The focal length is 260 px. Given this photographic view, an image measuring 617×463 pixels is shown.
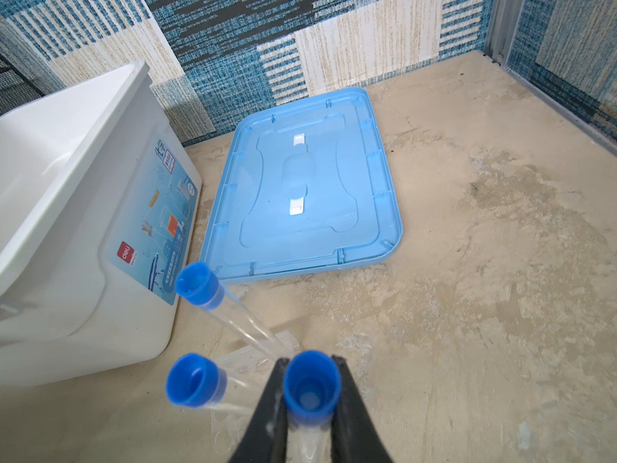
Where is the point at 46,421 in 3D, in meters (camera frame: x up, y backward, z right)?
(-0.187, -0.278, -0.276)

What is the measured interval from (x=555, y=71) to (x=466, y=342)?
0.435m

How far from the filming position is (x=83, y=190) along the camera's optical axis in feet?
0.689

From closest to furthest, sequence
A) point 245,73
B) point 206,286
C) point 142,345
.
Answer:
1. point 206,286
2. point 142,345
3. point 245,73

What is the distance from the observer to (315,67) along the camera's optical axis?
491 millimetres

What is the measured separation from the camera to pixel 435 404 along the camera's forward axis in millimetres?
201

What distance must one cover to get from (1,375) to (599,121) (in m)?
0.734

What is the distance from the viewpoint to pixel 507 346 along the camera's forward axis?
21.0 centimetres

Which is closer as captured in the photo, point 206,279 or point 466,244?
point 206,279

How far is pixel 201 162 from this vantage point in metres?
0.489

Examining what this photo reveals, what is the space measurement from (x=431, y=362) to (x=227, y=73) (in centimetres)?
53.0

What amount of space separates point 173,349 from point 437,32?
621 mm

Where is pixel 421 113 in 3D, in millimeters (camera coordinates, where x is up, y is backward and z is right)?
(171, -399, 174)

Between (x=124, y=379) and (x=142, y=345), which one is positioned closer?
(x=142, y=345)

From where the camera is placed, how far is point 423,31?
463 millimetres

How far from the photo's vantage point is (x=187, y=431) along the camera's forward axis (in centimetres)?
23.7

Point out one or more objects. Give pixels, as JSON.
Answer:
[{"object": "clear blue-capped tube", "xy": [311, 391]}]

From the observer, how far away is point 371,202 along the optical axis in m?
0.319
